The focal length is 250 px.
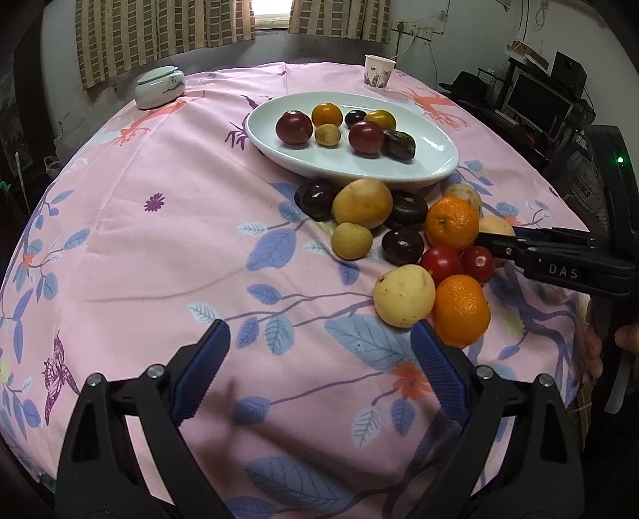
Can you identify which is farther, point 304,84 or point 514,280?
point 304,84

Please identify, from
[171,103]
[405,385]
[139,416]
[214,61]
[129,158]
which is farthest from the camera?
[214,61]

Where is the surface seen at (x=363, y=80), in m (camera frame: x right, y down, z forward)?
(0.114, -0.448, 0.512)

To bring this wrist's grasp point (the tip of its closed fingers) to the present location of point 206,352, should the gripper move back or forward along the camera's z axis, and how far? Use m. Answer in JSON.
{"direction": "back", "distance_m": 0.047}

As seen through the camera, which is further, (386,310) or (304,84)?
(304,84)

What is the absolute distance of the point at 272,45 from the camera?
83.3cm

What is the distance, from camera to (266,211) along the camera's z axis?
0.20 meters

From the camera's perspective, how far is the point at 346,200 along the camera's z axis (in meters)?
0.17

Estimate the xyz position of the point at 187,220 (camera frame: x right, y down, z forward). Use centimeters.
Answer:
(-11.5, -2.9, 19.2)

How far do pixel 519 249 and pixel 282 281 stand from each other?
0.17 meters

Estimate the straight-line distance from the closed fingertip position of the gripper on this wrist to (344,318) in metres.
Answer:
0.02

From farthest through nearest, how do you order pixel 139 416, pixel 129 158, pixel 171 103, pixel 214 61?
pixel 214 61
pixel 171 103
pixel 129 158
pixel 139 416

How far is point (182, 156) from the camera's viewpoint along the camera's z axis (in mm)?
256

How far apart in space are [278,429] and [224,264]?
0.384 feet

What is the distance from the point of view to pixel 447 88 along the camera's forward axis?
3.287ft

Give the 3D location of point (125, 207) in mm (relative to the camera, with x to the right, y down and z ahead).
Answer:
(-206, -49, 198)

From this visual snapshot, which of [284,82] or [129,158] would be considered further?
[284,82]

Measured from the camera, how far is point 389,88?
18.96 inches

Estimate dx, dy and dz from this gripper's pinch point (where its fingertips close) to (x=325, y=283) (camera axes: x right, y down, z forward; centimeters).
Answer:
(0.4, -1.5, 3.4)

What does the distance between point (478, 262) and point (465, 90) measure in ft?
4.40

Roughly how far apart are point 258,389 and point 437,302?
114mm

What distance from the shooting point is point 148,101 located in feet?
1.27

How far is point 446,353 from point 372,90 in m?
0.56

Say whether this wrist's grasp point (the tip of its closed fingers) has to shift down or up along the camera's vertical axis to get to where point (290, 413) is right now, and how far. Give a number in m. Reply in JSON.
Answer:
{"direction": "down", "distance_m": 0.045}

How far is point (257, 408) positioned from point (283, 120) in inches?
10.13

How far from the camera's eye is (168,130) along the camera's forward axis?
1.006ft

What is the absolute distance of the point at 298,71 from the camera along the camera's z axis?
52.9cm
